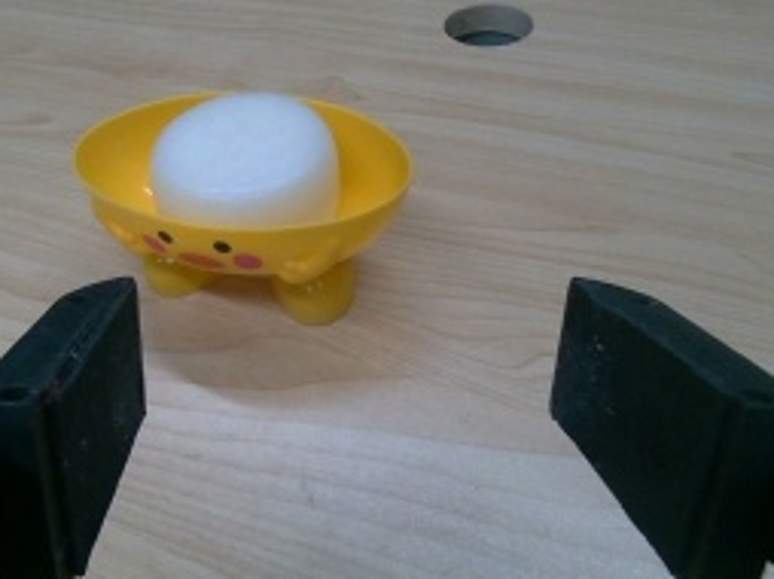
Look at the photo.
### Teleop here, how wide is the white ball so I can set the jaws (centimeters)?
6.2

### What's the depth of the shallow yellow plastic bowl in this frame (centimeters)?
21.4

### Could you estimate how far the white ball is from the camera (centimeters)?
21.9

### Roughly how far is the white ball at x=245, y=153 from the shallow yellow plastic bowl at x=297, y=254 in the actual scene (centimeters)?
3.8

